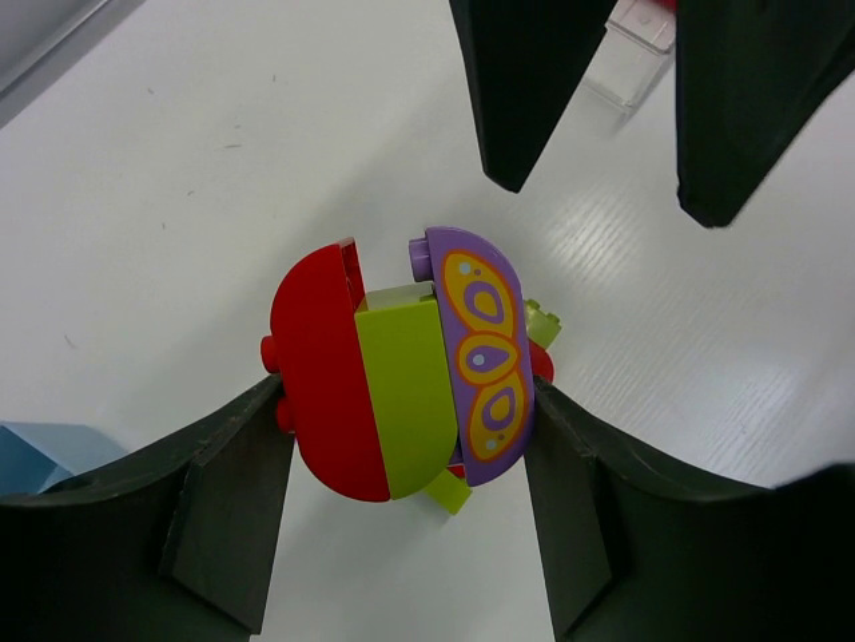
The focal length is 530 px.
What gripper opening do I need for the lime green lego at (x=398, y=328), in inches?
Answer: 0.7 inches.
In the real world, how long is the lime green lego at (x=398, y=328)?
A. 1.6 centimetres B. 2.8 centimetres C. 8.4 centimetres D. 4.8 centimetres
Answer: D
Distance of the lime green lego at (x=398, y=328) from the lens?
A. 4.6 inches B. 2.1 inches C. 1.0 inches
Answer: A
